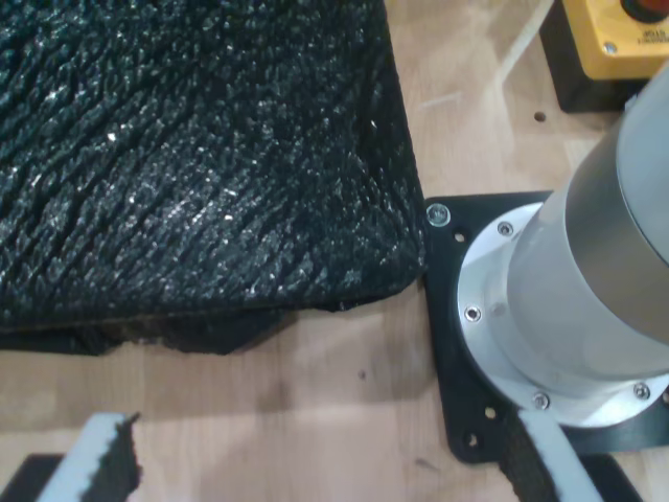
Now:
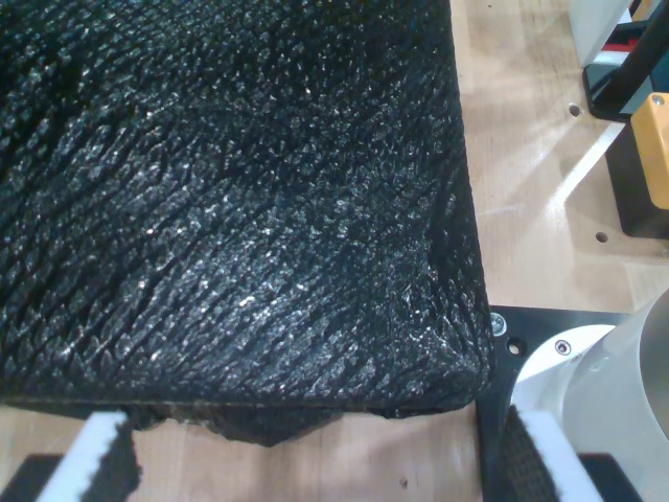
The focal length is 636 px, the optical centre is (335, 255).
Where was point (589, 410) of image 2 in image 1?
[528, 282]
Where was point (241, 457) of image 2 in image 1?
[202, 370]
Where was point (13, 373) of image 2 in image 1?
out of view
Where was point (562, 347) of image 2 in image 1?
[505, 229]
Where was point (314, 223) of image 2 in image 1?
[237, 126]
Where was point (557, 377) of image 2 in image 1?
[501, 258]
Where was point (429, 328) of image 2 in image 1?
[362, 219]
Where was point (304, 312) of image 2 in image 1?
[236, 216]
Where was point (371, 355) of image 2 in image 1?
[307, 251]
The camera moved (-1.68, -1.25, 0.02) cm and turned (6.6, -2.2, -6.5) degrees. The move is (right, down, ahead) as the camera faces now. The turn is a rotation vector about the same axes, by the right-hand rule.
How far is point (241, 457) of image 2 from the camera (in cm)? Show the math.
Match in image 1: (202, 370)
Lens distortion: small
Without the rotation = (202, 370) rotated by (-6.6, 2.2, 6.5) degrees = (208, 431)
Parallax in x = 208 - 241 = -33 px
Pixels from centre = 208 - 335 = -127 px
Depth = (focal length * move right - pixels from centre * move ahead) / parallax = (636 * (-1.68) - (-127) * 0.02) / (-33) = (-1068.48 - (-2.54)) / (-33) = -1065.94 / (-33) = 32.3 cm
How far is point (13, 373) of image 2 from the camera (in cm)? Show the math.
Match in image 1: out of view, so can't triangulate
Estimated depth: about 23.5 cm
